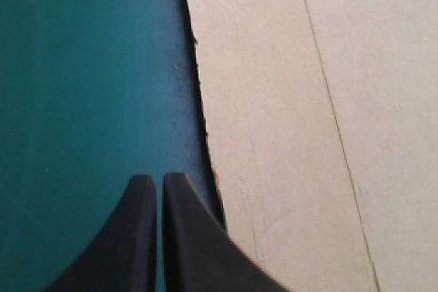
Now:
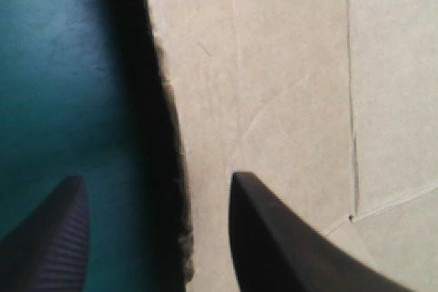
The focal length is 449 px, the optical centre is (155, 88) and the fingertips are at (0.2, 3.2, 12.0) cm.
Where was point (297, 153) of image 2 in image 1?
[314, 257]
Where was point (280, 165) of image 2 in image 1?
[300, 259]
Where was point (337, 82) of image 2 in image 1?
[345, 217]
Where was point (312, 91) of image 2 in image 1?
[323, 218]
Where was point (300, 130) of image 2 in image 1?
[315, 241]
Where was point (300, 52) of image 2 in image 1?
[308, 192]
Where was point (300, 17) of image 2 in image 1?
[306, 173]
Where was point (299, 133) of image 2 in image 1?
[314, 243]
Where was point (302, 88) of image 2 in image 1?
[313, 214]
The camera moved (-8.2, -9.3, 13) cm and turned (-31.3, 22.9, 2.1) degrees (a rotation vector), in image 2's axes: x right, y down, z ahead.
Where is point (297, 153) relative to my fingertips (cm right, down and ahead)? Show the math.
Match in image 1: (314, 257)
Lens distortion: small
Without the rotation = (314, 257) rotated by (31.3, -22.9, -2.1) degrees = (123, -4)
Shift in x = 123 - 297 = -174 px
Pixels from centre = 123 - 155 = -32 px
Depth = (focal length × move right - pixels from centre × move ahead) / shift = (449 × (-8.2) - (-32) × 13) / (-174) = (-3681.8 - (-416)) / (-174) = -3265.8 / (-174) = 18.8 cm
Right of the camera = (x - centre x) × depth / focal length = (297 - 155) × 18.8 / 449 = 5.9 cm
Down from the camera = (y - centre y) × depth / focal length = (153 - 88) × 18.8 / 449 = 2.7 cm
Offset = (right, down, depth) - fingertips = (5.9, 2.7, 18.8) - (0.2, 3.2, 12.0) = (5.7, -0.5, 6.8) cm
Would the fingertips close on that exact spot? no
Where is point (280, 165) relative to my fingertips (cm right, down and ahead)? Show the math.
Match in image 1: (300, 259)
Lens distortion: small
Without the rotation = (300, 259) rotated by (31.3, -22.9, -2.1) degrees = (110, -1)
Shift in x = 110 - 280 = -170 px
Pixels from centre = 110 - 155 = -45 px
Depth = (focal length × move right - pixels from centre × move ahead) / shift = (449 × (-8.2) - (-45) × 13) / (-170) = (-3681.8 - (-585)) / (-170) = -3096.8 / (-170) = 18.2 cm
Right of the camera = (x - centre x) × depth / focal length = (280 - 155) × 18.2 / 449 = 5.1 cm
Down from the camera = (y - centre y) × depth / focal length = (165 - 88) × 18.2 / 449 = 3.1 cm
Offset = (right, down, depth) - fingertips = (5.1, 3.1, 18.2) - (0.2, 3.2, 12.0) = (4.9, -0.1, 6.2) cm
Would the fingertips close on that exact spot? no
